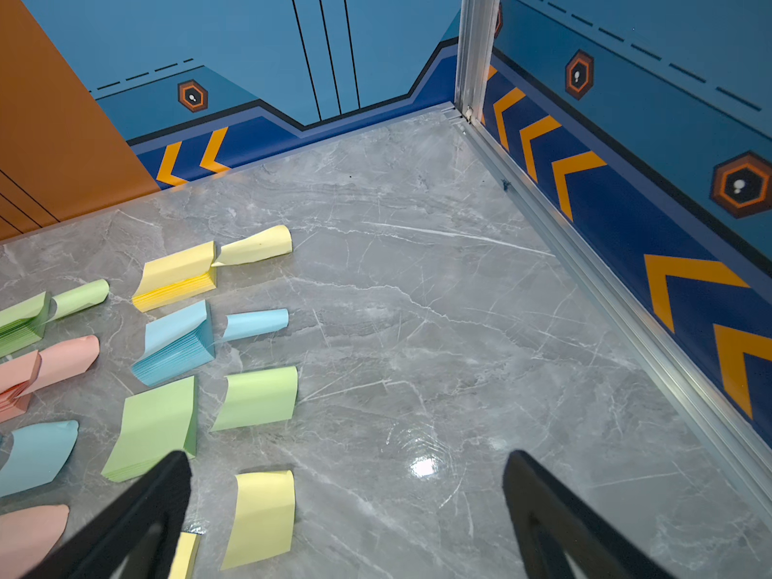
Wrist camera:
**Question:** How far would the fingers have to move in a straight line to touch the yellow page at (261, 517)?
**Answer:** Around 237 mm.

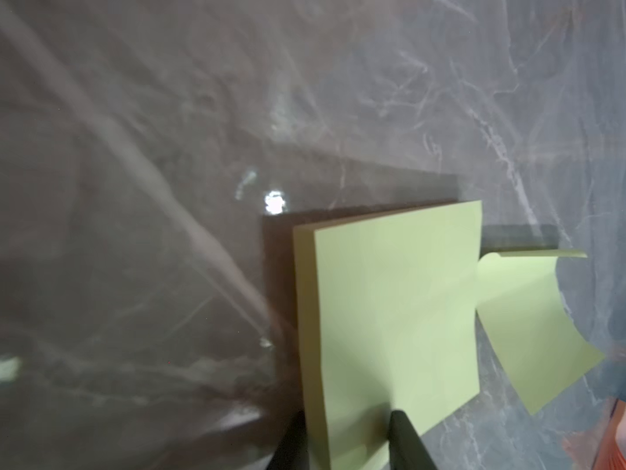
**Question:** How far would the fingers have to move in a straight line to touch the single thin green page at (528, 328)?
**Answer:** Around 101 mm.

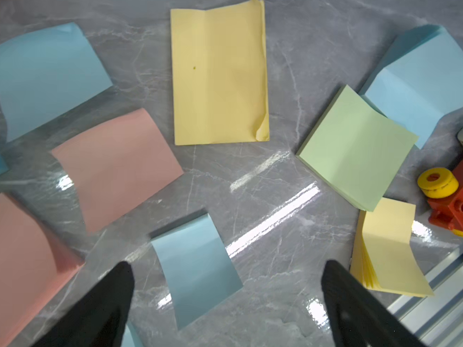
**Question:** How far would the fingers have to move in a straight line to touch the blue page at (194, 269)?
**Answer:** Around 106 mm.

